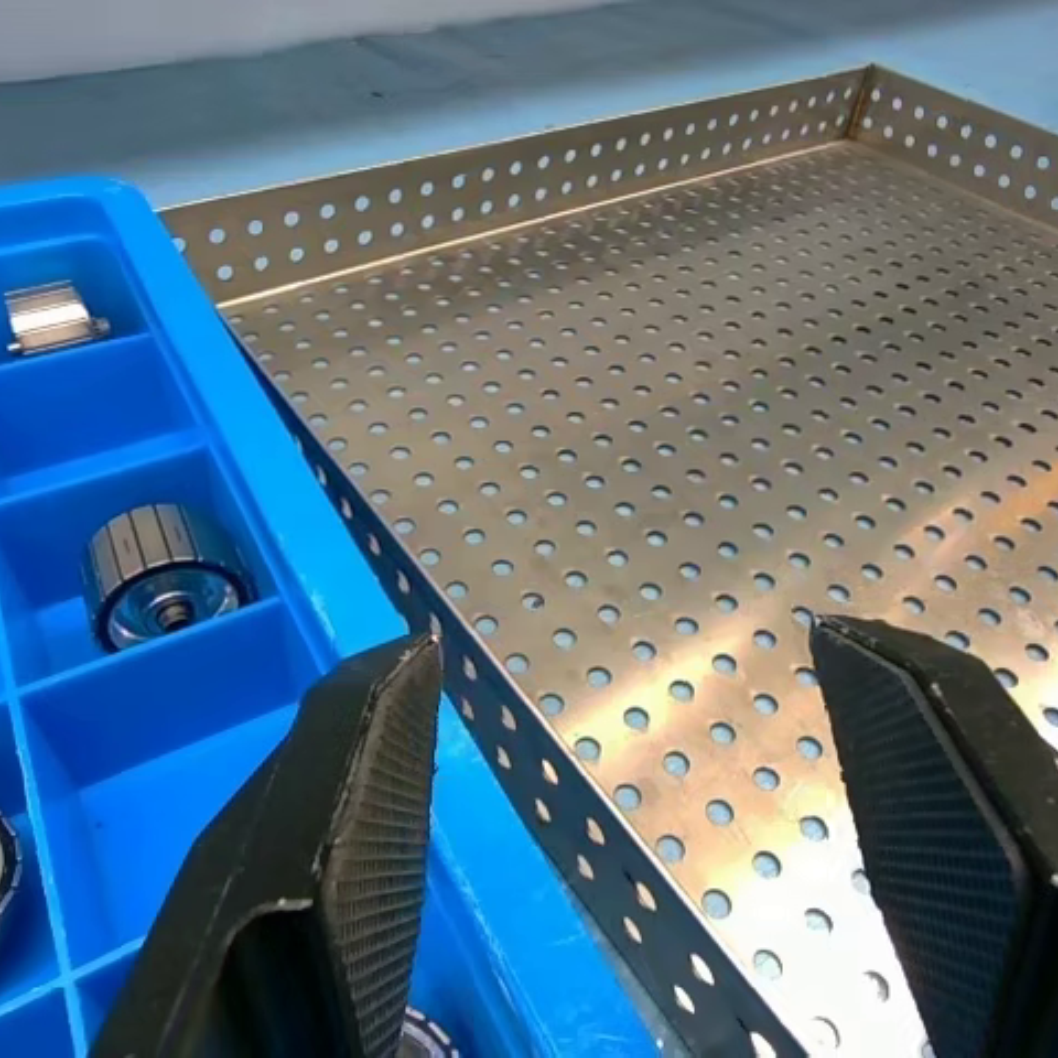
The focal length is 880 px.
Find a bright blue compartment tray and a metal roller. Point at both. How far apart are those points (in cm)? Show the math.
Bright blue compartment tray: pixel (95, 728), depth ~ 17.3 cm
Metal roller: pixel (164, 571), depth ~ 18.8 cm
Difference across the image ~ 3.2 cm
Depth difference = 18.8 - 17.3 = 1.5 cm
Total distance = sqrt(difference across the image**2 + depth difference**2) = sqrt(3.2**2 + 1.5**2) = 3.5 cm
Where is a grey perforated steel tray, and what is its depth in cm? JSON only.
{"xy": [660, 386], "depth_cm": 32.7}
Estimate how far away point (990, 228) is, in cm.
43.6
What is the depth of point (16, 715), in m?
0.156
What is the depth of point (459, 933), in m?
0.123
